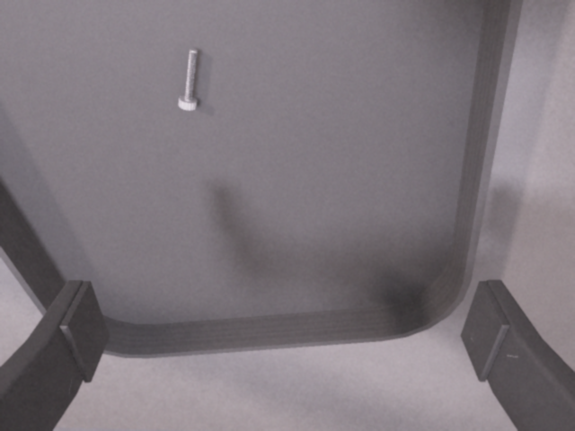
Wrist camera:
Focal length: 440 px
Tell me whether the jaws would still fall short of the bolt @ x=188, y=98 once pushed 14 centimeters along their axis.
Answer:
no
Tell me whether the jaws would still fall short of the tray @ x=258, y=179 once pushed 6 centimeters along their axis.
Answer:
yes
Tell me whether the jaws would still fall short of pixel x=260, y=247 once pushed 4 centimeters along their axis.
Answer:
yes
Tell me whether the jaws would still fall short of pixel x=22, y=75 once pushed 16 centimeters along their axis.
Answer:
no
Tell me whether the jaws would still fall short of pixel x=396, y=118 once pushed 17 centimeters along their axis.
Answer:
no
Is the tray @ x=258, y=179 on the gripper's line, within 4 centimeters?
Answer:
yes
